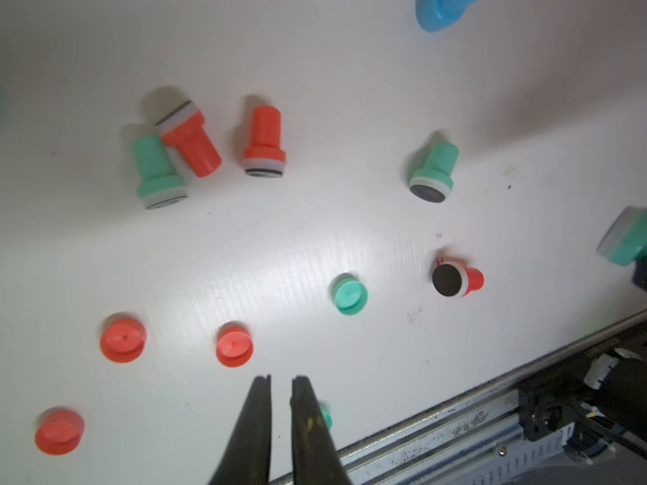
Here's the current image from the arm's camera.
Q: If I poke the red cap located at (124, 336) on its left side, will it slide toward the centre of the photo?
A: Yes
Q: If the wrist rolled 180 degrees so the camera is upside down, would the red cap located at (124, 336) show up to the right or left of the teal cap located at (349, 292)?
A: Right
